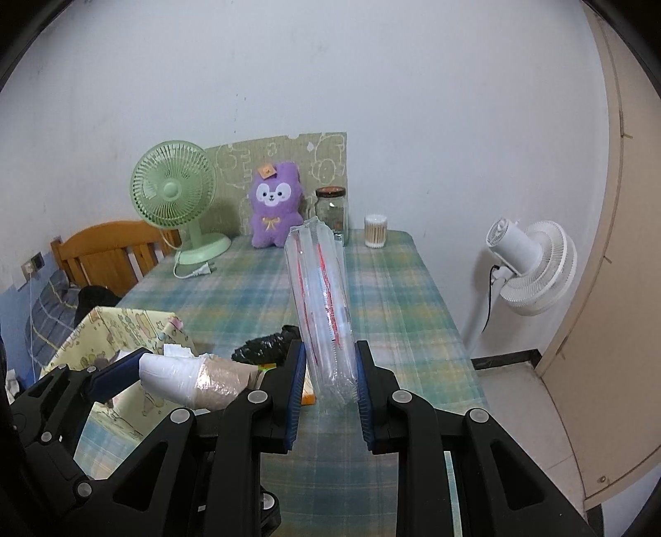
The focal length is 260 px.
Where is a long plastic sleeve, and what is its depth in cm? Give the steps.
Position in the image: (324, 306)
Edges: (298, 317), (347, 307)
Apparent span = sqrt((347 - 298)^2 + (317 - 307)^2) = 50 px
True span: about 2.4 cm
Distance from the camera = focal length * true span / apparent span = 260 * 2.4 / 50 = 12.5 cm
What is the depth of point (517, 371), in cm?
101.4
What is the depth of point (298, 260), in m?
0.136
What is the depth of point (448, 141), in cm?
55.7
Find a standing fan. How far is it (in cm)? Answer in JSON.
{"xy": [533, 264], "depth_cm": 50.9}
